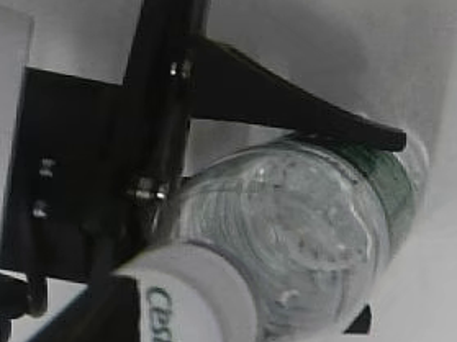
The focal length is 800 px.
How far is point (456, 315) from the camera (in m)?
0.313
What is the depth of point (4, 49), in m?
0.173
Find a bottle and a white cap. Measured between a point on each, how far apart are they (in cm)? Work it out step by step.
Bottle: pixel (279, 241), depth ≈ 20.1 cm
White cap: pixel (199, 331), depth ≈ 14.4 cm
Offset across the image ≈ 1.5 cm
Depth offset = 20.1 − 14.4 = 5.7 cm
Distance = √(offset across the image² + depth offset²) = √(1.5² + 5.7²) = 5.9 cm
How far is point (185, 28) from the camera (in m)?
0.249
